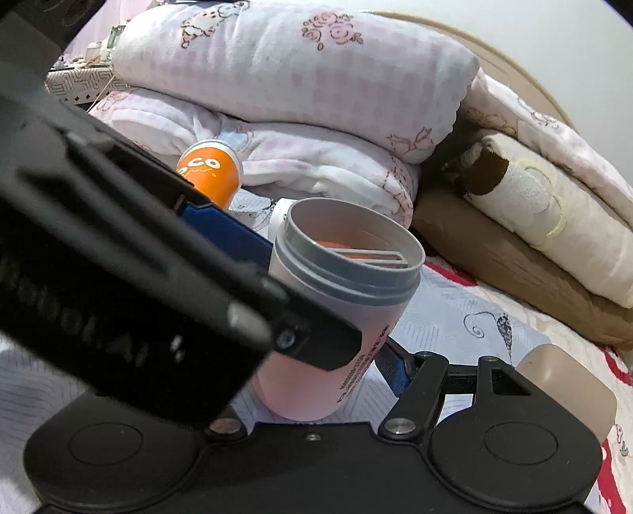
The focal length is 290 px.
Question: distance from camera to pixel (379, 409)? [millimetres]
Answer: 181 millimetres

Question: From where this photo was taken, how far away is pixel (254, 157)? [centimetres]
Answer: 38.1 centimetres

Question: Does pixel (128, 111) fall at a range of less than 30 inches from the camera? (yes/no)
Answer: Yes

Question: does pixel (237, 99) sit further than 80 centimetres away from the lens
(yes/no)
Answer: No

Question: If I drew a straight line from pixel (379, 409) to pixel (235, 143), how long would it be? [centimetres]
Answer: 38.1 centimetres

